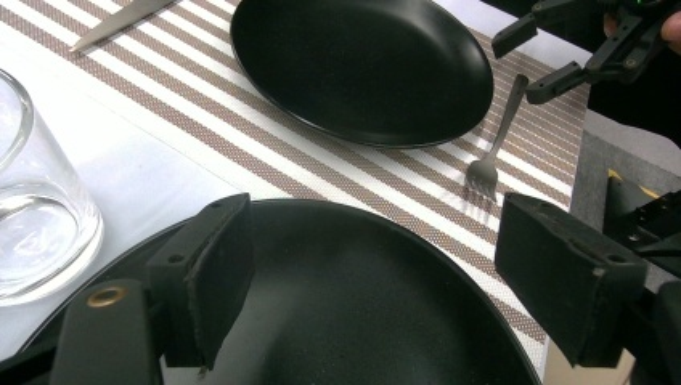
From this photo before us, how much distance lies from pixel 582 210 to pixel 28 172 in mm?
1457

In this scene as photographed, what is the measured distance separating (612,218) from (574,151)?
1200mm

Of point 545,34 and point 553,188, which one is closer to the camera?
point 553,188

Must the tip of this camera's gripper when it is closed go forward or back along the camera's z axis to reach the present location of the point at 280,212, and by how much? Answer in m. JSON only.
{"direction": "forward", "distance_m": 0.061}

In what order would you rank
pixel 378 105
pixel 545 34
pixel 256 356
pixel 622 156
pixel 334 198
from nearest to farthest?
1. pixel 256 356
2. pixel 334 198
3. pixel 378 105
4. pixel 545 34
5. pixel 622 156

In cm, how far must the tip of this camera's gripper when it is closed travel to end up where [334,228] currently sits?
6.7

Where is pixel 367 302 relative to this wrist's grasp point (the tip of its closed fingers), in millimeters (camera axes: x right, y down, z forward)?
(3, 47, 59)

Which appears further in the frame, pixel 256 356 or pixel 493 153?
pixel 493 153

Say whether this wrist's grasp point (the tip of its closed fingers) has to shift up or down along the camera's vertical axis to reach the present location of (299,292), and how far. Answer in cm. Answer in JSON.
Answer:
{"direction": "down", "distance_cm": 4.2}

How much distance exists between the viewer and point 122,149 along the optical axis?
212mm

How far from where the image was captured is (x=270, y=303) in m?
0.17

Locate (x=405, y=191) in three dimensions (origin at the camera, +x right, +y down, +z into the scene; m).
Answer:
(0.044, -0.001, 0.239)

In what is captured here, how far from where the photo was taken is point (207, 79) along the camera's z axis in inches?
10.11

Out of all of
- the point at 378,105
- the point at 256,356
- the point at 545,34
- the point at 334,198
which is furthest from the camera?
the point at 545,34

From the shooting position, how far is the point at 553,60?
370 mm

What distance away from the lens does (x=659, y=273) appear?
1135mm

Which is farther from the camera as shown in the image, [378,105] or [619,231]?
[619,231]

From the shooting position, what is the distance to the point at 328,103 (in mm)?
258

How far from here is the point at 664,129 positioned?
1.19 meters

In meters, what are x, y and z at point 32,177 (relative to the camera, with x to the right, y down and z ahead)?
(-0.111, -0.006, 0.124)

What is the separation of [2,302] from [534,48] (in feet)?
1.54

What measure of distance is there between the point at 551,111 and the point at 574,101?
0.125 ft

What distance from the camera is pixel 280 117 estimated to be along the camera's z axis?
25.1 centimetres

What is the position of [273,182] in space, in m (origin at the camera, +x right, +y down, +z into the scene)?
(-0.043, -0.007, 0.222)

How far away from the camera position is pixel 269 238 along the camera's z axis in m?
0.17

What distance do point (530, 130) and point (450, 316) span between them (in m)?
0.21

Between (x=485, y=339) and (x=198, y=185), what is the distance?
17.7cm
